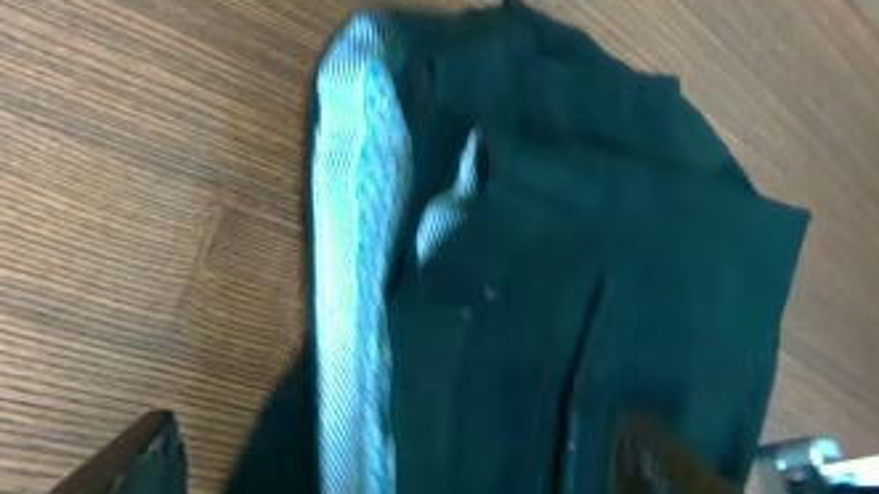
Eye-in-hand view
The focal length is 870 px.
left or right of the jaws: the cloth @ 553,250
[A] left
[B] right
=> [B] right
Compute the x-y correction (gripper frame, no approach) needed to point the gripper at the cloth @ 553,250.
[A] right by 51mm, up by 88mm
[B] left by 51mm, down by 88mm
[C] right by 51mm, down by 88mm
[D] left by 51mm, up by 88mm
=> [C] right by 51mm, down by 88mm
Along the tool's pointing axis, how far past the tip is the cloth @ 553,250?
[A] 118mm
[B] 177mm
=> [B] 177mm
